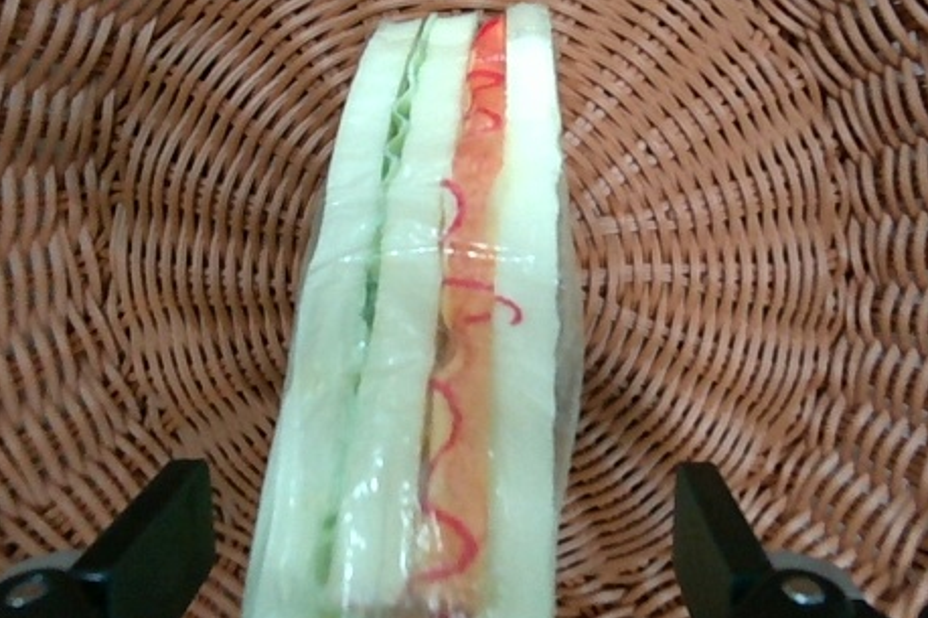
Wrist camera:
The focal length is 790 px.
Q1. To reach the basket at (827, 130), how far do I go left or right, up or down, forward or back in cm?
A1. 10.3 centimeters right / 6.7 centimeters up / 7.0 centimeters forward

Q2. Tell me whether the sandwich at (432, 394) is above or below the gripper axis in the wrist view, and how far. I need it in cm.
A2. 2.8 centimeters up

